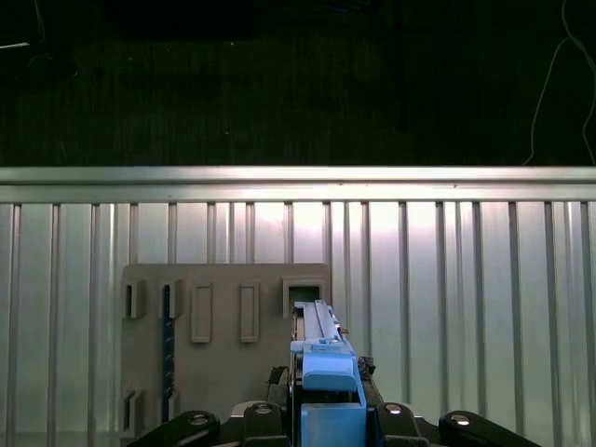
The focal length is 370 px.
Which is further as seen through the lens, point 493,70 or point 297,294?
point 493,70

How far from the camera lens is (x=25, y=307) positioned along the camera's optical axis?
366 mm

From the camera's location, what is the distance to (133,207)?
0.38 meters

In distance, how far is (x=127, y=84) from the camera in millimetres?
1172

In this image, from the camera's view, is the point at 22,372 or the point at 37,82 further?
the point at 37,82

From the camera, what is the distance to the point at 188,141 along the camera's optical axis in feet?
3.81

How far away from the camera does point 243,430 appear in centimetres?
9.9

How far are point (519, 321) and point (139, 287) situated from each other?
15.20 inches

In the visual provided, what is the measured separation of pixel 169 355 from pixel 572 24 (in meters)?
1.63

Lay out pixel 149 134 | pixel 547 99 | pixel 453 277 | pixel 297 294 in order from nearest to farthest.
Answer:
pixel 297 294
pixel 453 277
pixel 149 134
pixel 547 99

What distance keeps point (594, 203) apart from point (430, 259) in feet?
0.62

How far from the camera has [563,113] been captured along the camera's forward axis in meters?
1.24

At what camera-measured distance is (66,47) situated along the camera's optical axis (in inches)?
46.31

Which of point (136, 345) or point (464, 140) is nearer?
point (136, 345)

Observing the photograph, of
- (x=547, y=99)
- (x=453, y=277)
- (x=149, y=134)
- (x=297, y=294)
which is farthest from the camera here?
(x=547, y=99)

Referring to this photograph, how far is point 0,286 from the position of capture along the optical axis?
0.37 m

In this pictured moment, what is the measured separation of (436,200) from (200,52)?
41.94 inches

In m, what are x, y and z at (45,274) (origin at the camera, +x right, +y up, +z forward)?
(-0.256, -0.047, 0.368)

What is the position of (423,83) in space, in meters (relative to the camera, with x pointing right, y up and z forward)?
(0.414, 0.477, 1.212)

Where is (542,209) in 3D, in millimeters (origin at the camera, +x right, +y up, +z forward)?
(261, 20, 390)

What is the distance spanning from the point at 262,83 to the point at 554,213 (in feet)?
3.26

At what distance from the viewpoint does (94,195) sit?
1.231ft

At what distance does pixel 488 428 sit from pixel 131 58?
4.487 ft
